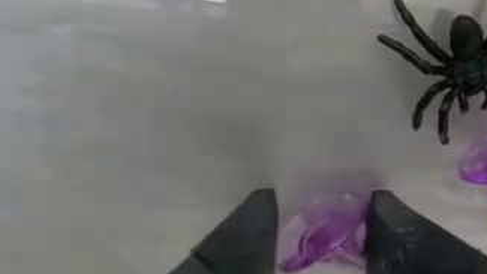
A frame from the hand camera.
If you flipped this picture across its horizontal axis, on which side of the black spider near (463, 57) would the purple trinket near (328, 232) be: left or right?
=> Left.
To drag a selection box from the center of the purple trinket near (328, 232) to the center of the black spider near (463, 57) in top-origin pixel coordinates, would the y displacement be negative or positive?
=> Negative.
Does the purple trinket near (328, 232) sit sideways between the black spider near (463, 57) and the image's left edge?
=> Yes.
